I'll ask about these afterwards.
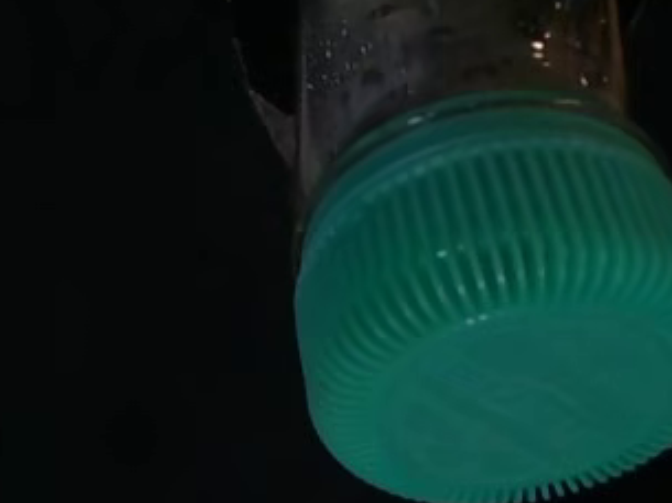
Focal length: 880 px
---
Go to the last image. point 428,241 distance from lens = 0.063 m
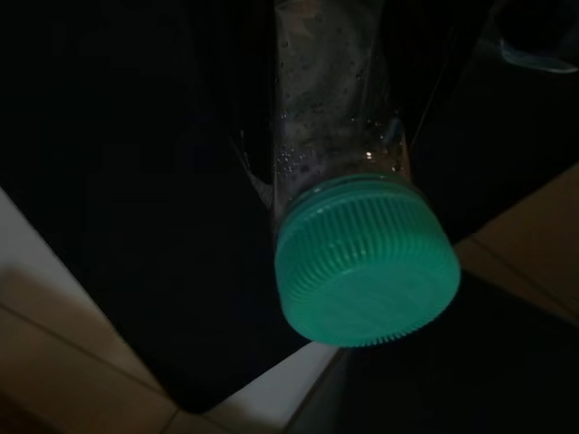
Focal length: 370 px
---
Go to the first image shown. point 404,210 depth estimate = 0.064 m
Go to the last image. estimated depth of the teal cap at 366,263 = 0.060 m
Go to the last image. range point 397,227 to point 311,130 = 0.027 m
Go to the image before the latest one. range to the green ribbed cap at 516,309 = 0.062 m
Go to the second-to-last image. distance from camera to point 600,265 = 0.061 m
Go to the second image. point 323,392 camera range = 0.724 m
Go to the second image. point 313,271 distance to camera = 0.062 m
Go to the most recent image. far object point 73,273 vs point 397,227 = point 73,273
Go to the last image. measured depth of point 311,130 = 0.074 m
